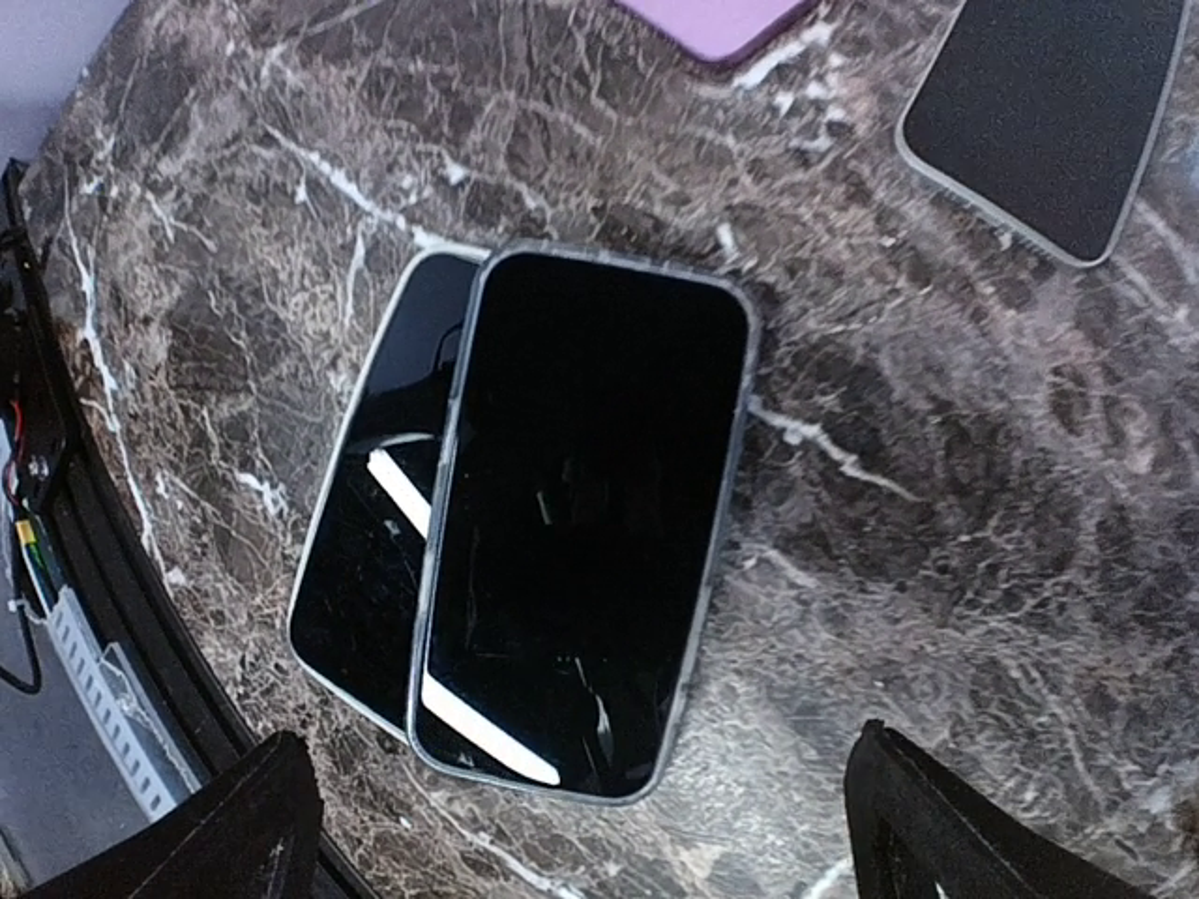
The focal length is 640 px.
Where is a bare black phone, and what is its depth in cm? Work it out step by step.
Position in the image: (606, 366)
Edge pixels: (436, 496), (714, 550)
Size in the image = √((714 - 436)² + (550 - 496)²) = 283 px
True size ≈ 7.4 cm
Distance = focal length × true size / size in the image = 640 × 7.4 / 283 = 16.7 cm
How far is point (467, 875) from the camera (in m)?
0.194
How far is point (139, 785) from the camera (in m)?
0.255
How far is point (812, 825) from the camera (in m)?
0.159
